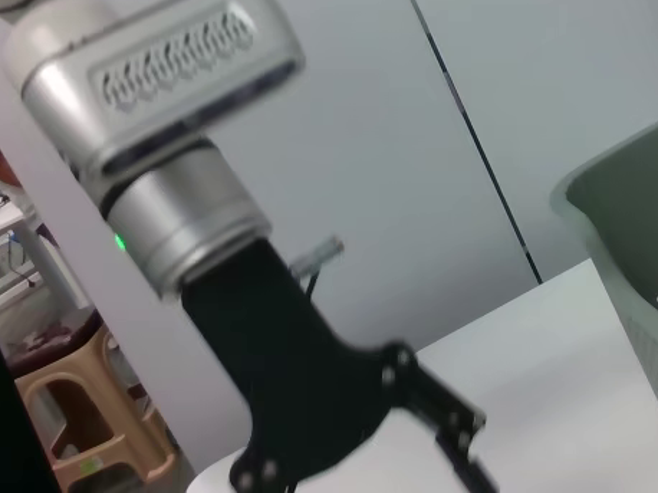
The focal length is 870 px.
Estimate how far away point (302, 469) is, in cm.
38.9
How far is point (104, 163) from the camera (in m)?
0.37
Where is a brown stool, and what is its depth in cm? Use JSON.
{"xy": [62, 360], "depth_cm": 221.6}
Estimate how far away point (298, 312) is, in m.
0.40
